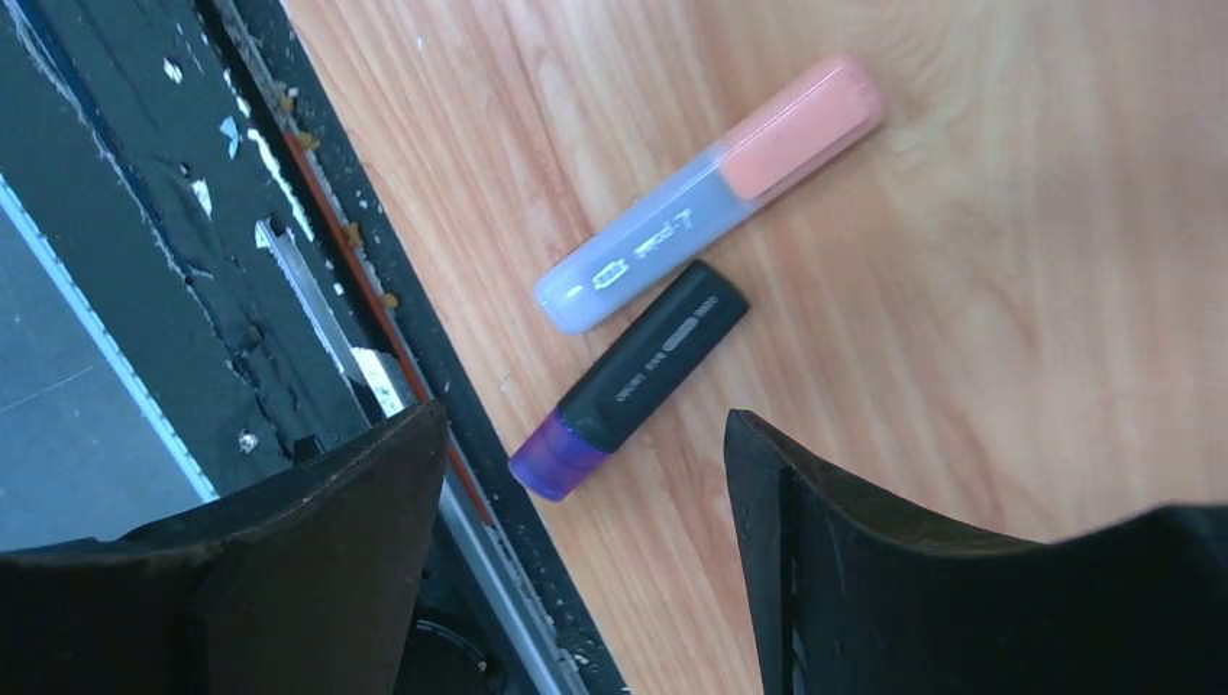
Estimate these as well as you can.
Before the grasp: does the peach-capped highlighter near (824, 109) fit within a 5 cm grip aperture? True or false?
True
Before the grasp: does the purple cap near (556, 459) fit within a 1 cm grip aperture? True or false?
False
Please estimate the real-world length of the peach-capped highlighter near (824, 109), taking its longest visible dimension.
About 0.116 m, I think.
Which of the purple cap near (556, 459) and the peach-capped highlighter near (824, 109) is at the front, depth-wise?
The nearer one is the peach-capped highlighter.
